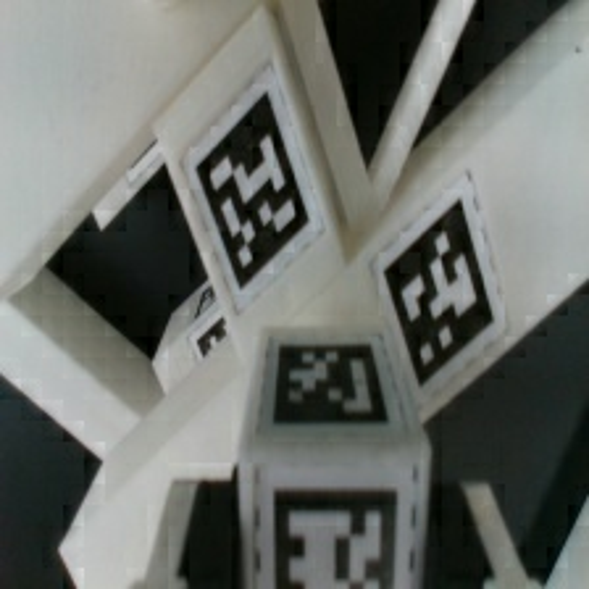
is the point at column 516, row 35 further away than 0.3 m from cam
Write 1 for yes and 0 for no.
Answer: 0
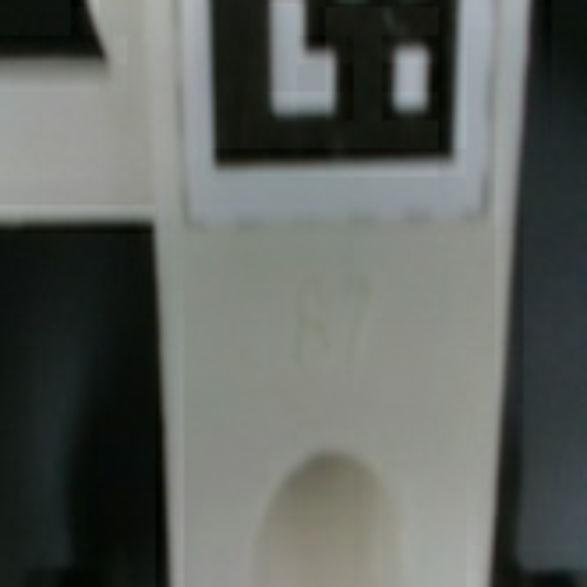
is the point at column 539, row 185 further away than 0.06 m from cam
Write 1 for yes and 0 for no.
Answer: 1
